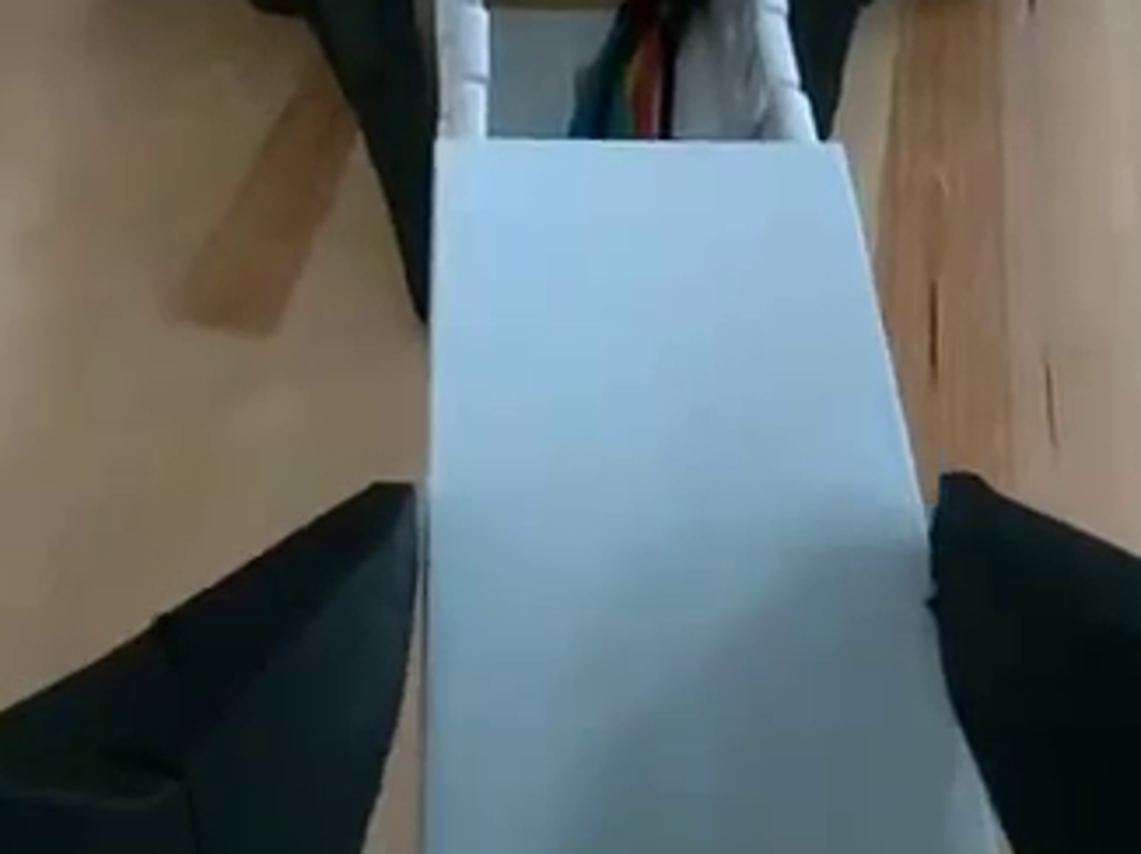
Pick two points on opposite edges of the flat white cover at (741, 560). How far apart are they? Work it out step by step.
Actual size ≈ 4.5 cm
Edges: (428, 560), (925, 560)
Apparent size = 925 − 428 = 497 px
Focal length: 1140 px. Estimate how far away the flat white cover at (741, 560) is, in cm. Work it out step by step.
Distance from the camera = focal length × actual size / apparent size = 1140 × 4.5 / 497 = 10.3 cm
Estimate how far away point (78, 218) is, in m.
0.179
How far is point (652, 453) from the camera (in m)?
0.106
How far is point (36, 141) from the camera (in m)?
0.186
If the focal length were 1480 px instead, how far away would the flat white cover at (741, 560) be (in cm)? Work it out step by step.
Distance from the camera = focal length × actual size / apparent size = 1480 × 4.5 / 497 = 13.4 cm
